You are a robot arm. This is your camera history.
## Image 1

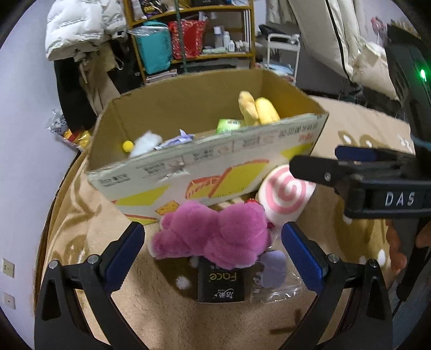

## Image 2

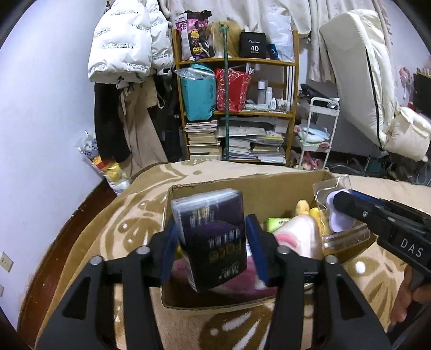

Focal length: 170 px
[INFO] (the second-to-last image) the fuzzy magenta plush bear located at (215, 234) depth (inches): 5
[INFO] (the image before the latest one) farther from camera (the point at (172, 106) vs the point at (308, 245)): point at (172, 106)
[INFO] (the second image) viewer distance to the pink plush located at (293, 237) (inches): 6
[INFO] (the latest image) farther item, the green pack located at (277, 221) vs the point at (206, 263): green pack located at (277, 221)
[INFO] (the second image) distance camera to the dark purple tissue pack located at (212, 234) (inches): 4
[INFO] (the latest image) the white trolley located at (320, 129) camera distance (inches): 34
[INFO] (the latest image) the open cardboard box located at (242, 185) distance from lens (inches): 9
